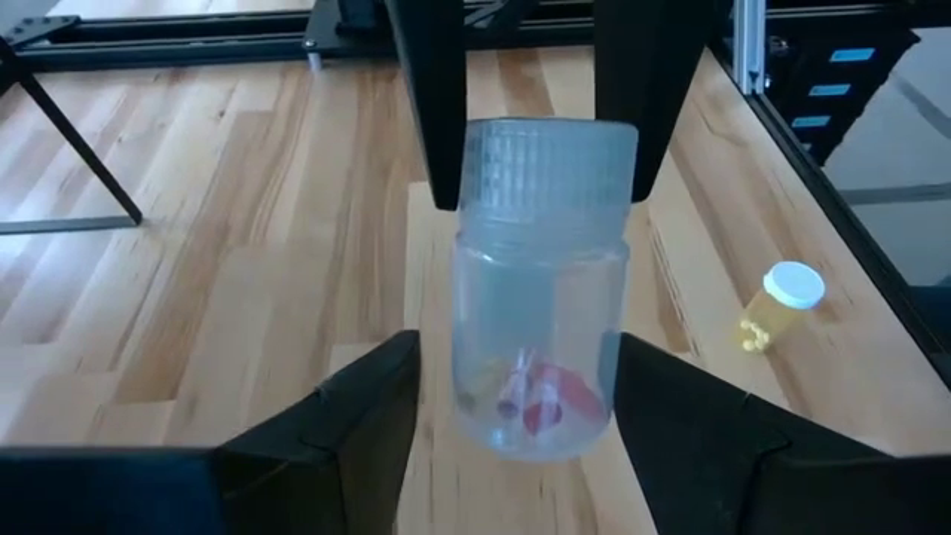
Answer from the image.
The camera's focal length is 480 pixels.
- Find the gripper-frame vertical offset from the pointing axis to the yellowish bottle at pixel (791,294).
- 1.6 in down
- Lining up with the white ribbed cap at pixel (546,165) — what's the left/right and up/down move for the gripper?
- 0.1 in to the right and 1.7 in up
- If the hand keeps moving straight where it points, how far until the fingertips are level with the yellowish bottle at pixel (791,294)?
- 5.2 in
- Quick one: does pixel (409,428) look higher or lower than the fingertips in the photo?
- lower
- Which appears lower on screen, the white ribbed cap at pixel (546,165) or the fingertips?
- the fingertips
